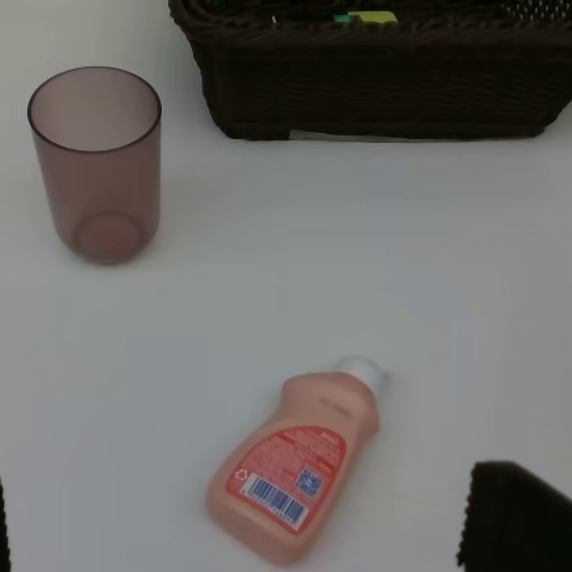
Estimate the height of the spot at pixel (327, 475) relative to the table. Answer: 31 mm.
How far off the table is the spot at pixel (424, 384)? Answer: 0 mm.
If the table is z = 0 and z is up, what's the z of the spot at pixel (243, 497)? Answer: 29 mm.
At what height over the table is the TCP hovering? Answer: 251 mm.
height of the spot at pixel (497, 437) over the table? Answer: 0 mm.
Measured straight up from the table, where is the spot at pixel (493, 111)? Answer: 34 mm.
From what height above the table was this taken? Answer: 370 mm.
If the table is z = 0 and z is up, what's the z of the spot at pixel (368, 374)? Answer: 26 mm.
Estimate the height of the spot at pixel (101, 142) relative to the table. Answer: 51 mm.
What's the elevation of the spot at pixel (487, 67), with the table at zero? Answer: 74 mm.
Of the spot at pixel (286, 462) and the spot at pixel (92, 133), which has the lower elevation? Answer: The spot at pixel (286, 462).
